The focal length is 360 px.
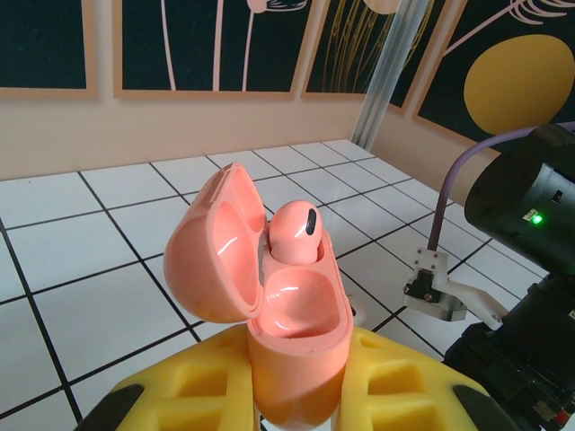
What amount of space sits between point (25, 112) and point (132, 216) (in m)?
0.167

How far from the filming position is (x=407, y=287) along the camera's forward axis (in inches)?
11.27

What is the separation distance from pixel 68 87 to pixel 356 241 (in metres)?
0.414

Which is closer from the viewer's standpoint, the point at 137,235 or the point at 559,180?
the point at 559,180

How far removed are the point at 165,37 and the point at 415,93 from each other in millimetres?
554

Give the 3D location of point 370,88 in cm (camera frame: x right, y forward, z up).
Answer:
(19.7, 82.5, 30.1)

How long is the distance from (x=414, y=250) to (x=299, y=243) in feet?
1.553

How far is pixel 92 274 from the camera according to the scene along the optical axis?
34.3 centimetres

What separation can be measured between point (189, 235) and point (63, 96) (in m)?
0.459

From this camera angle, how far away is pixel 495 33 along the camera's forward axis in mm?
658

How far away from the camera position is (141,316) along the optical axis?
1.041 feet

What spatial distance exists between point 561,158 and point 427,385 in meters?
0.173

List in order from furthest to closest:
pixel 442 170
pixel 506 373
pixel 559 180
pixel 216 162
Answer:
1. pixel 442 170
2. pixel 216 162
3. pixel 506 373
4. pixel 559 180

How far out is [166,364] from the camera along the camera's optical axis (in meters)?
0.070

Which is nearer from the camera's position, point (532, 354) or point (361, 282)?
point (532, 354)

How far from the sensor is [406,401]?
2.33 inches

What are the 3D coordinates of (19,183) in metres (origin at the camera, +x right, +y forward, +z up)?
(-0.323, 0.426, 0.041)

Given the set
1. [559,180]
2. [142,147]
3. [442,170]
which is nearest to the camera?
[559,180]

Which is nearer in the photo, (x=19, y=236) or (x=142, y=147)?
(x=19, y=236)

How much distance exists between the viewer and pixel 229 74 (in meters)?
0.555

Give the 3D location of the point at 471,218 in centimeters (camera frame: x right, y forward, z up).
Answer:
(11.4, 21.7, -0.1)

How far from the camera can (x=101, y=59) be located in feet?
1.397

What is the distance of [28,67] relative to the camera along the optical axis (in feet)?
1.258
